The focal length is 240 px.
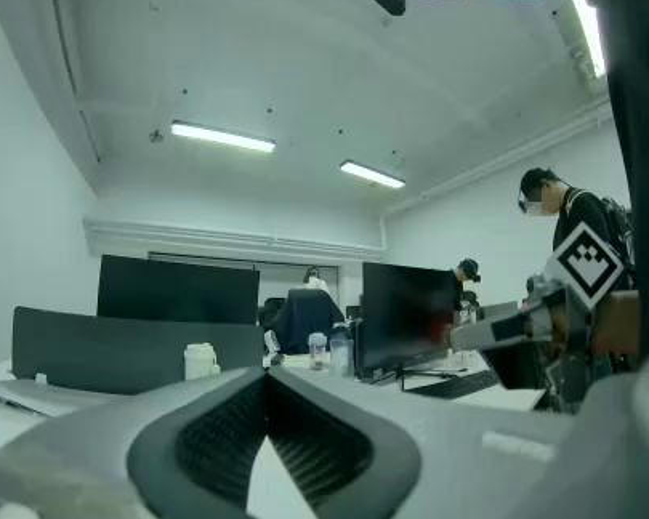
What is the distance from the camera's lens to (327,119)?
2941 millimetres

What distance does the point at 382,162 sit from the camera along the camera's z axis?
12.928ft

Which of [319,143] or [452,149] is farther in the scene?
[452,149]

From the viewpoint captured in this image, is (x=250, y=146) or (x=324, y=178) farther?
(x=324, y=178)

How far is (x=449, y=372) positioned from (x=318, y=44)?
280.0 cm

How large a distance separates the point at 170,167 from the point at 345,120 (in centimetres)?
269.4

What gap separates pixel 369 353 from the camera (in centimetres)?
80.7

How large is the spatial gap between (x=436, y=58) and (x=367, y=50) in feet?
2.61

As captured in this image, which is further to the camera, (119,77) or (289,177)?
(289,177)

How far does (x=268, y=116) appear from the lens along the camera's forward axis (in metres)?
2.73

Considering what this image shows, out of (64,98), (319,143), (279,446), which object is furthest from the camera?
(319,143)

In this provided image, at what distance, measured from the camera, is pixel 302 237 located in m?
3.92

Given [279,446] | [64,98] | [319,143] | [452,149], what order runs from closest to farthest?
1. [279,446]
2. [64,98]
3. [319,143]
4. [452,149]

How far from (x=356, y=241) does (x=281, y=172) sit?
1822 millimetres

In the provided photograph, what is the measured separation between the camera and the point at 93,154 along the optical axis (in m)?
2.26

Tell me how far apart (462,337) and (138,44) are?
3.14 metres

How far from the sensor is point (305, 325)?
158.9cm

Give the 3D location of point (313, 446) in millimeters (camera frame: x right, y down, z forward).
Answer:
(-1, 68, 78)

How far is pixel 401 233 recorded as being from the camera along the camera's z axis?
4.57m

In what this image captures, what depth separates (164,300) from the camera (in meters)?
0.73

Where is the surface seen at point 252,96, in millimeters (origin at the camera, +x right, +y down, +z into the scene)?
(-757, -1929, 2407)

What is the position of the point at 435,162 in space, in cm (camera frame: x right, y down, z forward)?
(196.3, -161.6, 403.2)

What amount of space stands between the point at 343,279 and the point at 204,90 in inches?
142.63
